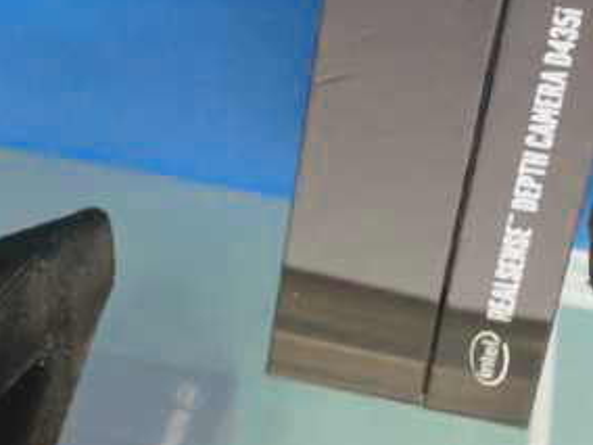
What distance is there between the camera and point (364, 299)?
253 millimetres

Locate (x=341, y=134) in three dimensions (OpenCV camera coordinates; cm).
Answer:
(0.8, -1.6, 24.1)

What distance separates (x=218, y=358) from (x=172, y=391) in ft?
0.060

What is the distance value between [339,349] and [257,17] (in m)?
0.102

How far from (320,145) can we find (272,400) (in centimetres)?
9.5

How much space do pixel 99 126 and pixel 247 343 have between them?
0.219 ft

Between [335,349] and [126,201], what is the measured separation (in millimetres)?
129

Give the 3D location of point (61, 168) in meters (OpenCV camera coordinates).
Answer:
(-0.064, -0.015, 0.371)

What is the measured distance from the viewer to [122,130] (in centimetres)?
34.5

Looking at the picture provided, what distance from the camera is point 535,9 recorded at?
8.91 inches

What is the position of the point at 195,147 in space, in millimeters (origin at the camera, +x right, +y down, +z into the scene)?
(-26, -19, 344)

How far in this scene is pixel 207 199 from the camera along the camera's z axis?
14.44 inches

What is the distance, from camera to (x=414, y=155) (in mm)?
240

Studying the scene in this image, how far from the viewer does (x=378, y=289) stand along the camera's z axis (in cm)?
25.2

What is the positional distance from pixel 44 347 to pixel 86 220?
0.018 metres

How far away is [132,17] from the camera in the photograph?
333 millimetres

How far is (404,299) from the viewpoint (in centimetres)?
25.2

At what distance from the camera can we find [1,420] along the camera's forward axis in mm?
132
